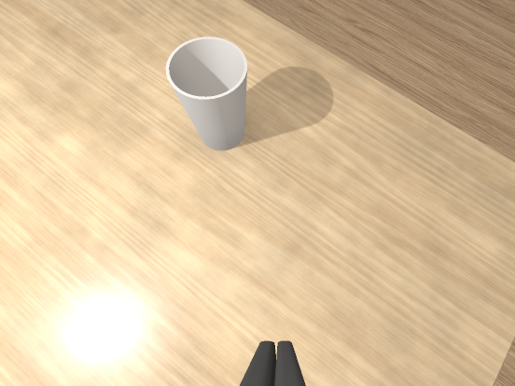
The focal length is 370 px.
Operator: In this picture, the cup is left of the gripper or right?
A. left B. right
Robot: A
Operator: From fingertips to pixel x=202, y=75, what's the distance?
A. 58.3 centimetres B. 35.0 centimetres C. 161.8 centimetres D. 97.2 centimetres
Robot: B
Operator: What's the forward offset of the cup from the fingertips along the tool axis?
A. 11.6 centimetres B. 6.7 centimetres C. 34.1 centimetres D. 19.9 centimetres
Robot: C
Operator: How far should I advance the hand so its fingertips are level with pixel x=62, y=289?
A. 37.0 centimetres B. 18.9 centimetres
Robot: B
